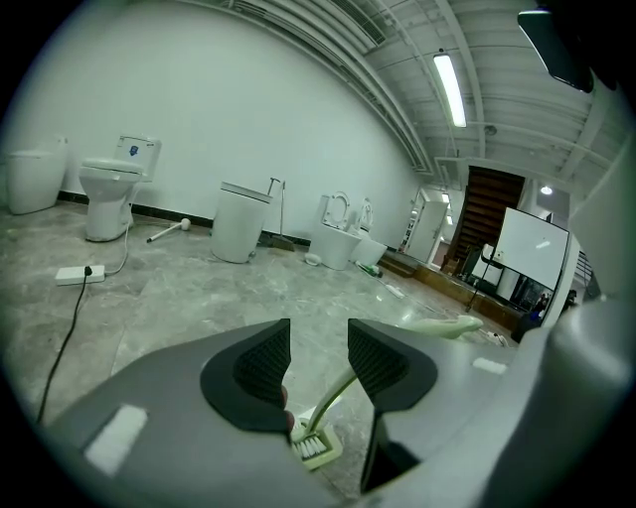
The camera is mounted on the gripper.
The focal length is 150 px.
<question>How far off is the white wall at [249, 120] from whoever took this picture? Give it in centimetres.</question>
<answer>113.6 cm.</answer>
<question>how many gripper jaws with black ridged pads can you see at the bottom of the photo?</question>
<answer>there are two gripper jaws.</answer>
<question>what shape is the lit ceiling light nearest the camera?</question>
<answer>a long, thin rectangle</answer>
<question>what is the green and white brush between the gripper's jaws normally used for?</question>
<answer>scrubbing and cleaning</answer>
